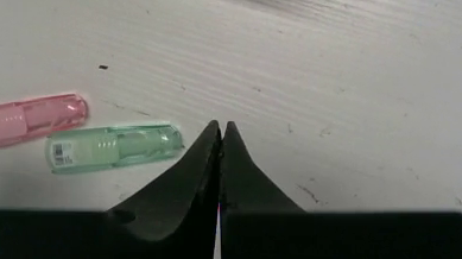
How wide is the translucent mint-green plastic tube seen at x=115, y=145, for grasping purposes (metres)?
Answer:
Probably around 0.026 m.
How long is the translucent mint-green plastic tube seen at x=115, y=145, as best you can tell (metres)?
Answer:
Maybe 0.088 m.
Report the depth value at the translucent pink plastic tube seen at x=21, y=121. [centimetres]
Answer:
29.4 cm from the camera.
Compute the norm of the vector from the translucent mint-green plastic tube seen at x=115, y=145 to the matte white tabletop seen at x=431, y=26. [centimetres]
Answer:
Approximately 20.2 cm.
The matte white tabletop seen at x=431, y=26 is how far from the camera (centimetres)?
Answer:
Approximately 27.0 cm.
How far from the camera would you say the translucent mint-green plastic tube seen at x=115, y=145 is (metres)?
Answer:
Maybe 0.286 m.
